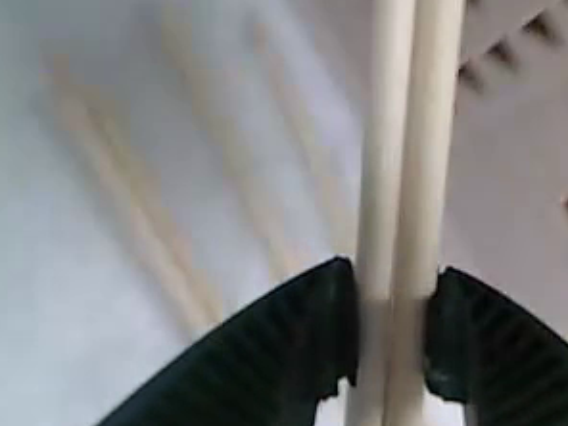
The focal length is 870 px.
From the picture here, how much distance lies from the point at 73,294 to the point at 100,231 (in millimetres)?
17

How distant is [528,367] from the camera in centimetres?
10.7

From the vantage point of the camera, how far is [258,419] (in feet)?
0.329

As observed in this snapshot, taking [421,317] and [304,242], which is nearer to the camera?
[421,317]

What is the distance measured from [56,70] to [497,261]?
5.27 inches

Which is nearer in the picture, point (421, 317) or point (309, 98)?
point (421, 317)

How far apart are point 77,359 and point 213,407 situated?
13.6cm

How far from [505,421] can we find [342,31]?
17.1cm

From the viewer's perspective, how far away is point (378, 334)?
13.5 cm

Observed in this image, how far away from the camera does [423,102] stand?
0.126 metres

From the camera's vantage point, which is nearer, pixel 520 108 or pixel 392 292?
pixel 392 292

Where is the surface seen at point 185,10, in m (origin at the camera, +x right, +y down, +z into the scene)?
(-0.028, -0.058, 0.252)

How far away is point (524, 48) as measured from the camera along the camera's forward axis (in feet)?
0.618

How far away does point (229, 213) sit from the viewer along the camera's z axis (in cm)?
24.8

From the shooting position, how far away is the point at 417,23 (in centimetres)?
12.3

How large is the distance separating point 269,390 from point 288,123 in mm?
160

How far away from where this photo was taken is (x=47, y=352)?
0.229 m

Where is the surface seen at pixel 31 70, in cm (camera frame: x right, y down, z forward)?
(-6.5, -3.8, 23.6)

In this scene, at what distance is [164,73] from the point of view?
0.248m

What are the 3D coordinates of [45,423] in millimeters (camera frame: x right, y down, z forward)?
(-57, 50, 226)
